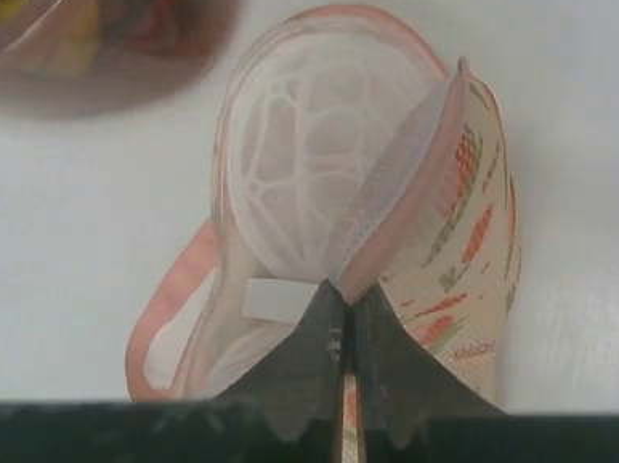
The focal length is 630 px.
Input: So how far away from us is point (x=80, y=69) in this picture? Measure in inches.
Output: It's 14.1in away.
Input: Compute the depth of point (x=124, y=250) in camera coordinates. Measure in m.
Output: About 0.416m from the camera.
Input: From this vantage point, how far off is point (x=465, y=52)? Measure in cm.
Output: Estimated at 35.1cm.
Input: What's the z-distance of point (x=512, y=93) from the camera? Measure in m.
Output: Depth: 0.340m.
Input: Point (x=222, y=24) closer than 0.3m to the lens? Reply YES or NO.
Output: NO
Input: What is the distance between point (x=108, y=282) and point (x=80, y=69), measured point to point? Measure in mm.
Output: Around 138mm.
